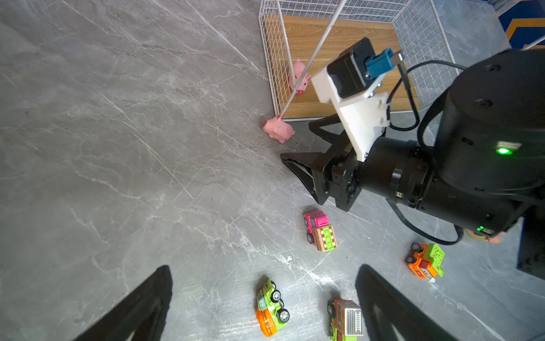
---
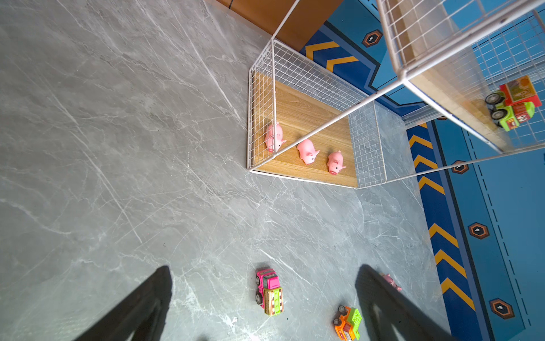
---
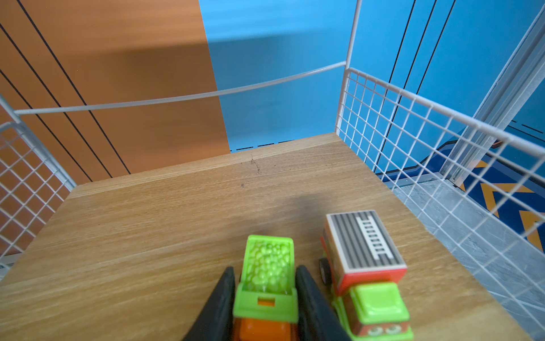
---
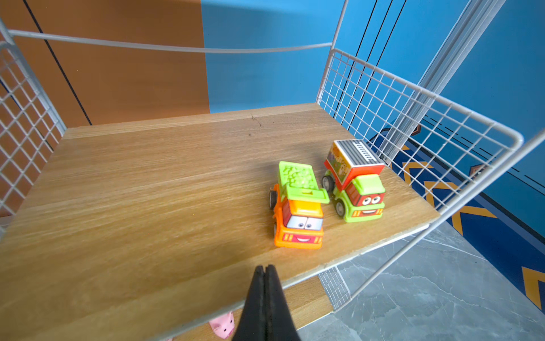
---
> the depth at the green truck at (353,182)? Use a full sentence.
Measured from the camera, the green truck at (353,182) is 131 mm away.
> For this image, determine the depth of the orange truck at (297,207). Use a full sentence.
The orange truck at (297,207) has a depth from the camera of 108 mm.
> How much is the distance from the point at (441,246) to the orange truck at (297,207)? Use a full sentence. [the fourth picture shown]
Measured point to point, the point at (441,246) and the orange truck at (297,207) are 525 mm apart.
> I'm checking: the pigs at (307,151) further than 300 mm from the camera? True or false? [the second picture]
true
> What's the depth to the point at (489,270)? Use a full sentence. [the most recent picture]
The estimated depth of the point at (489,270) from the camera is 408 mm.
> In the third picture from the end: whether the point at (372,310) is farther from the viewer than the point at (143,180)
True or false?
false
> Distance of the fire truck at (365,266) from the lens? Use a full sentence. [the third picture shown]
The z-distance from the camera to the fire truck at (365,266) is 80 mm.
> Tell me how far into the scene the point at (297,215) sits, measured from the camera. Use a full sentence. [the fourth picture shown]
Relative to the camera, the point at (297,215) sits at a depth of 107 mm.
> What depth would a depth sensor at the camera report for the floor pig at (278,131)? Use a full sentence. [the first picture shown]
The distance from the camera to the floor pig at (278,131) is 284 mm.
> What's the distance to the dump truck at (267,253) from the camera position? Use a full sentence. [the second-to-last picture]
The range from the camera to the dump truck at (267,253) is 95 mm.
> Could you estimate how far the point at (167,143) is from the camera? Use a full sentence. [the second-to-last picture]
From the look of it, the point at (167,143) is 360 mm from the camera.
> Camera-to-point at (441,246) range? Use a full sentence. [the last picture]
From the lens, the point at (441,246) is about 435 mm away.
